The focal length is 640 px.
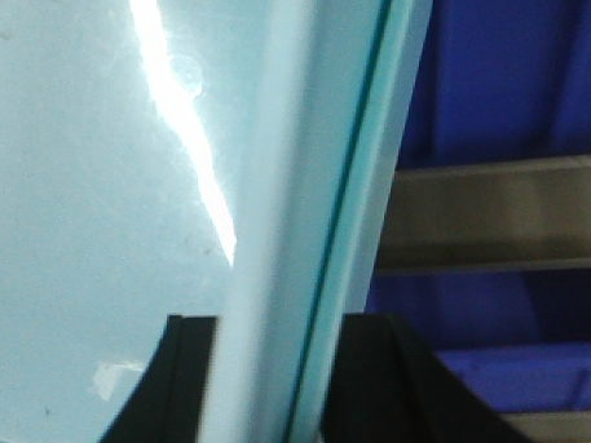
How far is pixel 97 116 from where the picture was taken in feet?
0.54

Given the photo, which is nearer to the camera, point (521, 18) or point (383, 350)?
point (383, 350)

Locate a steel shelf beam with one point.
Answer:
(538, 212)

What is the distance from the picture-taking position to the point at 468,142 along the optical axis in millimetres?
389

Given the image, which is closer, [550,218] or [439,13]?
[439,13]

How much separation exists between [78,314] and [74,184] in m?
0.04

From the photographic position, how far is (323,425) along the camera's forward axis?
0.286 feet

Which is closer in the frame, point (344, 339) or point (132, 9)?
point (344, 339)

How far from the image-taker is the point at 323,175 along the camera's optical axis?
8.7 cm

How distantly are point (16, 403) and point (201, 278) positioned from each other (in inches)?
3.16

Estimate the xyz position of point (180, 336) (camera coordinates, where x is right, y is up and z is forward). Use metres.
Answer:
(-0.017, -0.017, 0.098)

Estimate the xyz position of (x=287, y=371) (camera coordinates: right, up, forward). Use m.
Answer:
(-0.001, -0.019, 0.084)

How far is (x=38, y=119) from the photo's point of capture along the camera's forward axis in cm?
17.7

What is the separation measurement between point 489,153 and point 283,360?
0.34 metres

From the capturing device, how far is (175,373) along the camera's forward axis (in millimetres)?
90

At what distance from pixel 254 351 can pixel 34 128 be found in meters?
0.13

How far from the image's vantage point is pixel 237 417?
75 millimetres

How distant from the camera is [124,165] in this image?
6.60 inches
